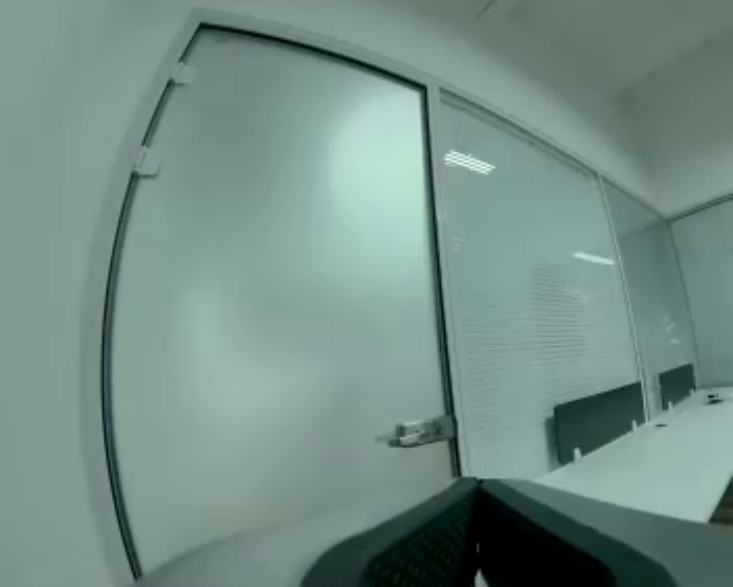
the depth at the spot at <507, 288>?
105.2cm.
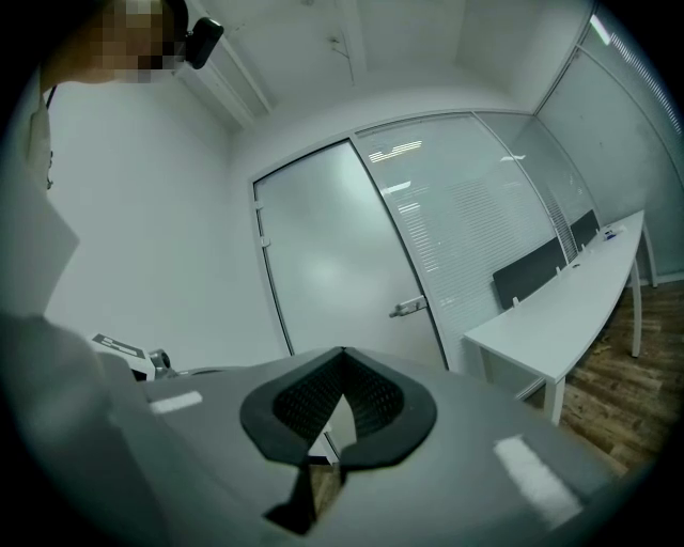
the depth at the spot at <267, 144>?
122.6cm.
